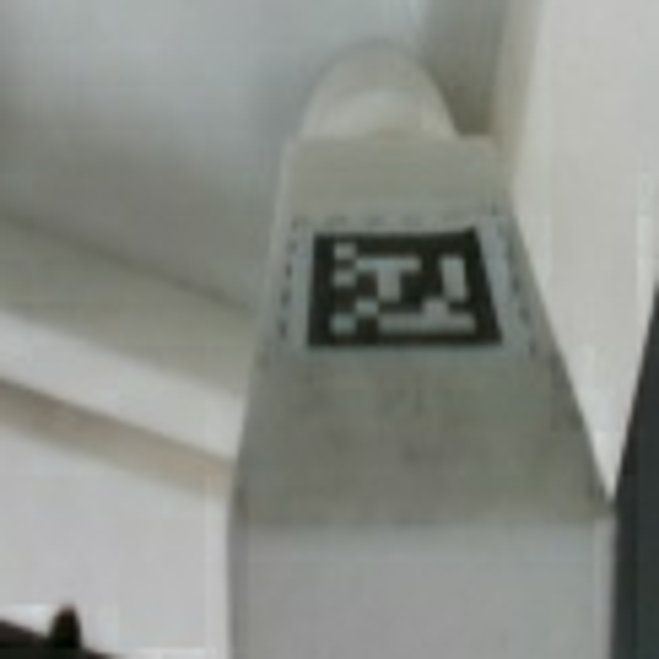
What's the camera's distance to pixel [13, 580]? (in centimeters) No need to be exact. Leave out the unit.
15
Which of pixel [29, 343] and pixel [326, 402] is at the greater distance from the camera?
pixel [29, 343]
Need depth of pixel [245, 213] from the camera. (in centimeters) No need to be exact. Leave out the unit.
17
